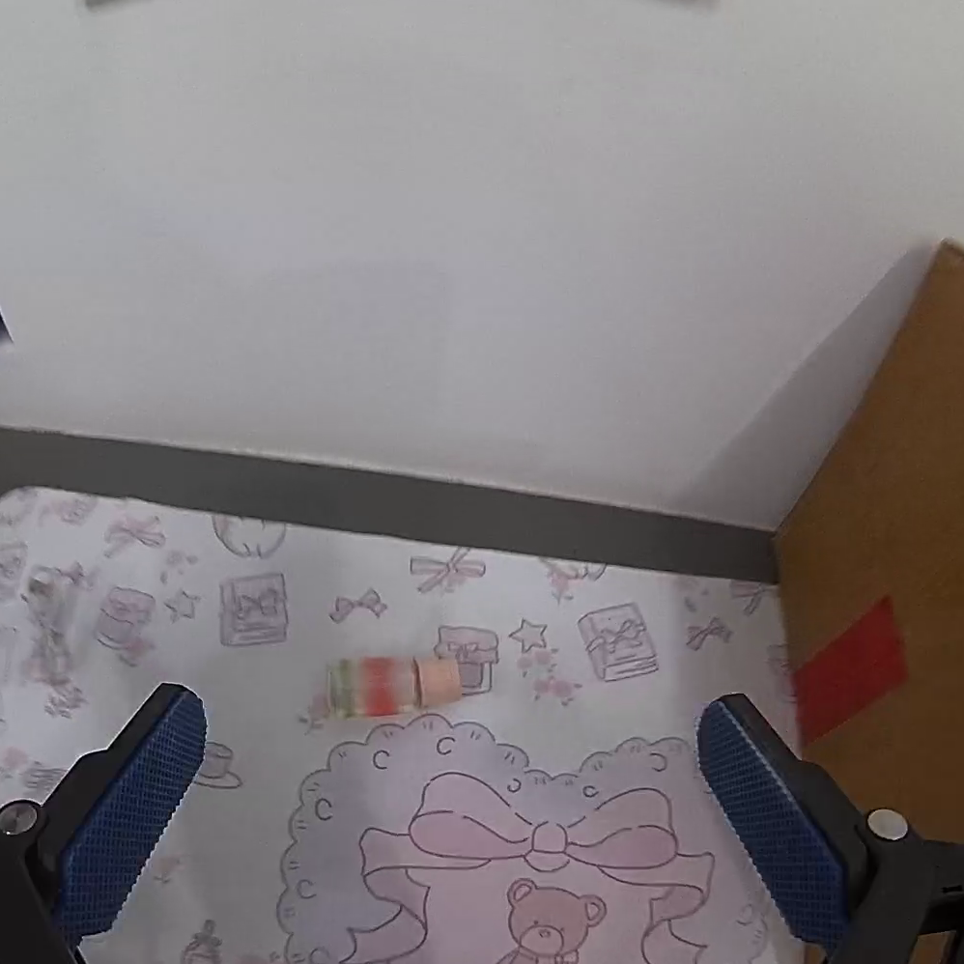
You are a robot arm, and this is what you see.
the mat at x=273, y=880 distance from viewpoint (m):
0.217
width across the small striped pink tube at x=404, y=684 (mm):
28
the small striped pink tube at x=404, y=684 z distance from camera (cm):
25.9
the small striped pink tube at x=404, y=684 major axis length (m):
0.062
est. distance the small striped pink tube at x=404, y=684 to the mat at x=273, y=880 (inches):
4.3
